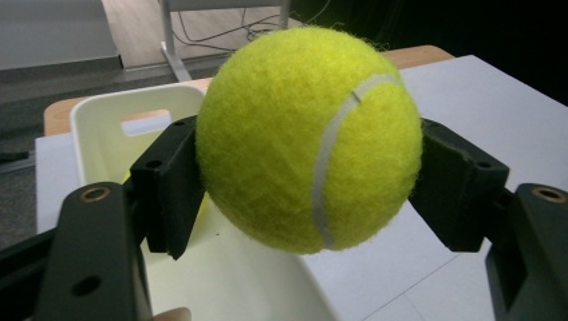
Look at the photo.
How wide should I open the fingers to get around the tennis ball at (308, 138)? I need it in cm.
6.5 centimetres.
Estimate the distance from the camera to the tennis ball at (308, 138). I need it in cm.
7.0 centimetres.
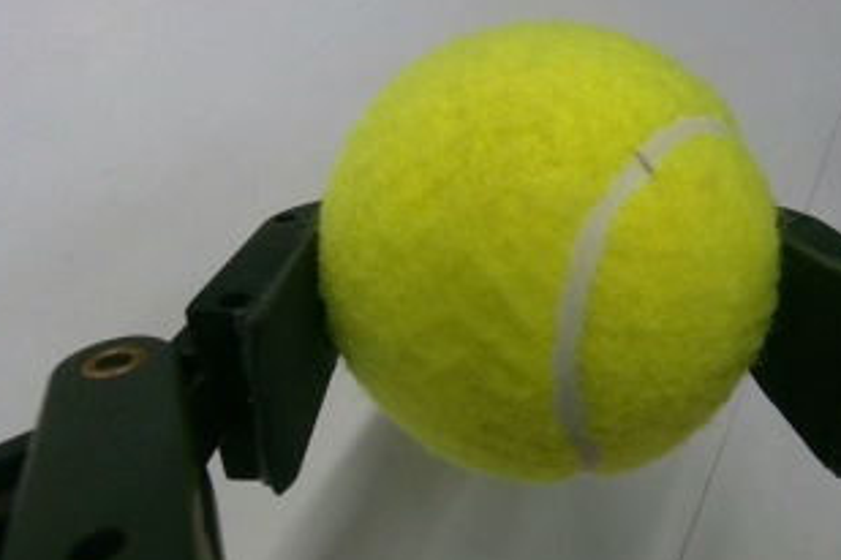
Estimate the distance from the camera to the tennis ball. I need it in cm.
6.9 centimetres.
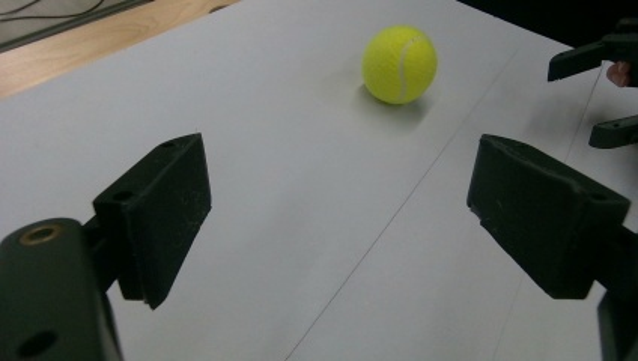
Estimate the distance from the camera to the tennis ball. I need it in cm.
26.6 centimetres.
